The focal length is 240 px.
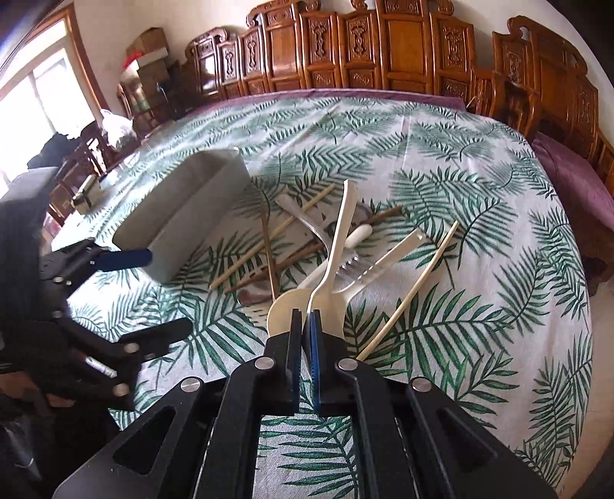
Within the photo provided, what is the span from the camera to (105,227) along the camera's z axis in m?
0.385

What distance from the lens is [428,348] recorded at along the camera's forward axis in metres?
0.156

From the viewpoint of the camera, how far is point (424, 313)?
0.173 meters

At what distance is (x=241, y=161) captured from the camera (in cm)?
29.7

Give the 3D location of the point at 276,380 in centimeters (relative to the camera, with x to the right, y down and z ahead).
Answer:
(-1.1, 4.4, 7.9)

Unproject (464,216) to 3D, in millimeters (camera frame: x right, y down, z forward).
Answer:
(182, -49, 225)

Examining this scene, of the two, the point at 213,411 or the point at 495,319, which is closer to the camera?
the point at 213,411

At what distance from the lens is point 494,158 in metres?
0.285

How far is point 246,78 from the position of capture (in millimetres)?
1204

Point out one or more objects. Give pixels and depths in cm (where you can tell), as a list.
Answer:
- grey tray (192, 207): 24.5 cm
- purple cushion (568, 180)
- white spoon (338, 238)

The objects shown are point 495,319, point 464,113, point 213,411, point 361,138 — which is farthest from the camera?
point 464,113

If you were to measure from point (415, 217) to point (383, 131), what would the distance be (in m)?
0.234

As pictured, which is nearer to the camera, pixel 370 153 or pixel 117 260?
pixel 117 260

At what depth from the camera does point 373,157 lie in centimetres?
31.9

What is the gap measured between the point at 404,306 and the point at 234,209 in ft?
0.778

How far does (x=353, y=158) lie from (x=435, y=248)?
0.191 m

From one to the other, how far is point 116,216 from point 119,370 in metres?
0.480

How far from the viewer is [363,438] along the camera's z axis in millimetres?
48
